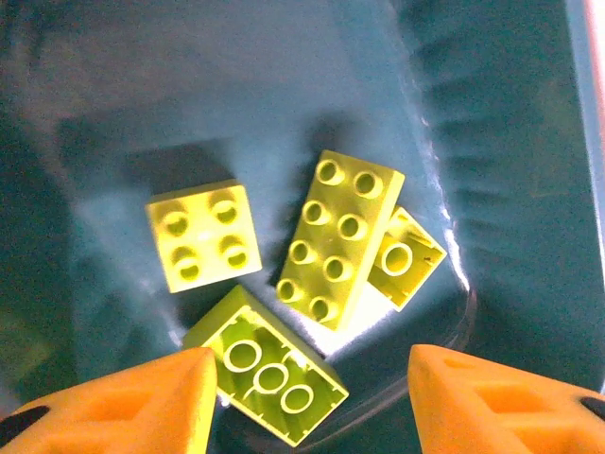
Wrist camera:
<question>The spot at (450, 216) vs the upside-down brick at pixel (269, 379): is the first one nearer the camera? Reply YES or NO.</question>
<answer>NO</answer>
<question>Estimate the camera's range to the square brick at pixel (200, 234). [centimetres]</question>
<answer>approx. 12.1 centimetres</answer>
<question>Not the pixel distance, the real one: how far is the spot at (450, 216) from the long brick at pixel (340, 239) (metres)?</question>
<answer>approx. 0.066 metres</answer>
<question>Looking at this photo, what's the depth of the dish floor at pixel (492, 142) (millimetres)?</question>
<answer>approx. 136 millimetres</answer>
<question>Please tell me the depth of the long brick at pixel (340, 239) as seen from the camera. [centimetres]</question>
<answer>approx. 13.4 centimetres</answer>
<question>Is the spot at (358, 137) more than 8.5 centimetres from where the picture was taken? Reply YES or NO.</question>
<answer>YES</answer>
